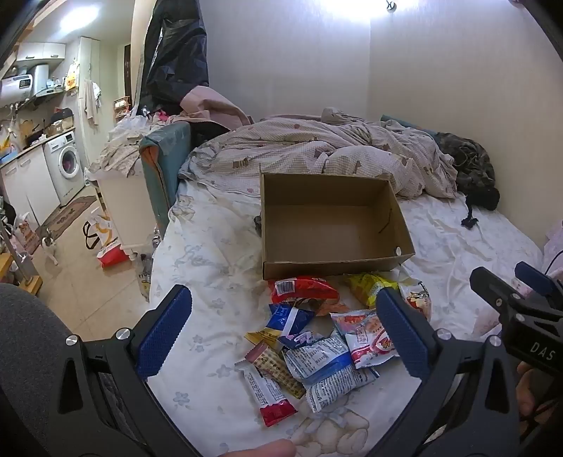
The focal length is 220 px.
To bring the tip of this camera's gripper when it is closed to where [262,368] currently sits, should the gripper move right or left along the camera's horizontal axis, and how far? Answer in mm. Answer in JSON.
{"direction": "left", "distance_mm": 26}

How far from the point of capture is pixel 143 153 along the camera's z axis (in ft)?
1.62

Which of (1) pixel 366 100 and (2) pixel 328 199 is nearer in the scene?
(2) pixel 328 199

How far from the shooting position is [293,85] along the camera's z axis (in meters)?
1.53

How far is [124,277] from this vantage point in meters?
0.89

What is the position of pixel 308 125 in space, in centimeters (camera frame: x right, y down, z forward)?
(10.5, -41.3, 82.8)

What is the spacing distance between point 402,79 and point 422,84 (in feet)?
0.74

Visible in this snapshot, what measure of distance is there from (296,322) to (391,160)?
23.30 inches

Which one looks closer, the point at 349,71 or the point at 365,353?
the point at 365,353

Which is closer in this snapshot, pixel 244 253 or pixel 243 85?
pixel 244 253

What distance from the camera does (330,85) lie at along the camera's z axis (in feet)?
5.17

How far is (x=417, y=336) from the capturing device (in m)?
0.06

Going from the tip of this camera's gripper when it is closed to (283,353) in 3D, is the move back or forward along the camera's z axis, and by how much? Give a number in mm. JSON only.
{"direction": "forward", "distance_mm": 115}

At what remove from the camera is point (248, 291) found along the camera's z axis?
372 mm

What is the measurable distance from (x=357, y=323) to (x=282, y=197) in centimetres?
30.3

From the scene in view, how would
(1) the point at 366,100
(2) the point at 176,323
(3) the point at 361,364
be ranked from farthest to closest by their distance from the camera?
(1) the point at 366,100 → (3) the point at 361,364 → (2) the point at 176,323

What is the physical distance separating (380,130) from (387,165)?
0.967 feet

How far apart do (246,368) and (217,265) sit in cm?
22.3

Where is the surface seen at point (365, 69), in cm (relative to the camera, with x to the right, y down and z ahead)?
(76.6, -144.3, 151.5)

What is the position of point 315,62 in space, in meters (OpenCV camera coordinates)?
(0.271, -1.370, 1.437)

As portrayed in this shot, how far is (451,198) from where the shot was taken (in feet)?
2.40

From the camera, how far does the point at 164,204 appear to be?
602mm

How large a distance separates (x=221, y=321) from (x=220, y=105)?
1.08 m

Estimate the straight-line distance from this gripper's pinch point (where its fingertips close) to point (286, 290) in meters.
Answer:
0.19

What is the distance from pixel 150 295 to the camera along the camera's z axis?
1.171 feet

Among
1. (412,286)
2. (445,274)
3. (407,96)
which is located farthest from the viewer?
(407,96)

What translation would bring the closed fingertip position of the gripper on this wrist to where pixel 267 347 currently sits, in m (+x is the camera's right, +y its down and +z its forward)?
(-0.020, 0.128, 0.125)
